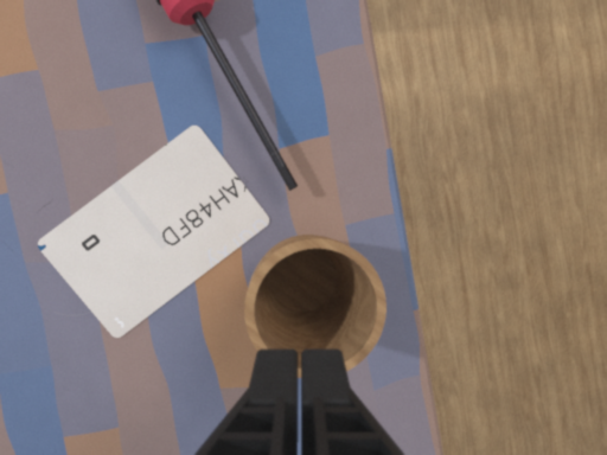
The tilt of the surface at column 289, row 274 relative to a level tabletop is 0°.
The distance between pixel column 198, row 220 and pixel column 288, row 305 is 54 mm.
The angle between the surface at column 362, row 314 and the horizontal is 88°.
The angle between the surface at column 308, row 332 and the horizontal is 85°.
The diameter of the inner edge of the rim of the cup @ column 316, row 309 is 39 mm.
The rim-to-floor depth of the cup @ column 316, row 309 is 57 mm.
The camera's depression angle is 84°.
